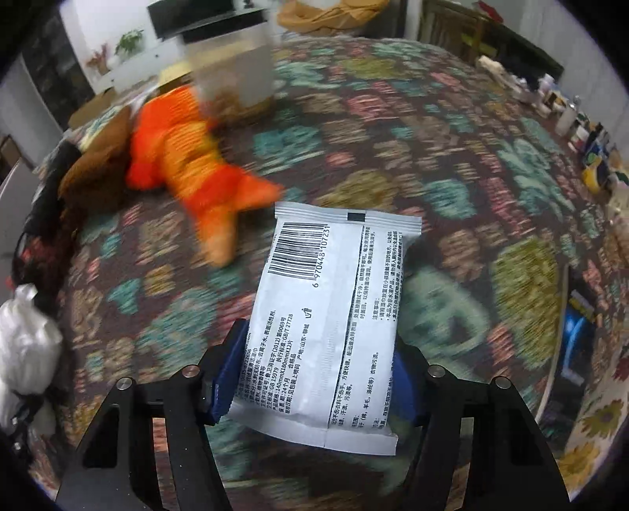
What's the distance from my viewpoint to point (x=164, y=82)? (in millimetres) 281 millimetres.
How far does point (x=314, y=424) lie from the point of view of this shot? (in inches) 3.3 inches.
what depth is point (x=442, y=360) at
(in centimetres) 11.7 centimetres.
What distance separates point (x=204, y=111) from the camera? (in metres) 0.154 metres.
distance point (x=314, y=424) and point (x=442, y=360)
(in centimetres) 8.2 centimetres.
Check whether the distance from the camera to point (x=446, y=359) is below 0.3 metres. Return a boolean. True
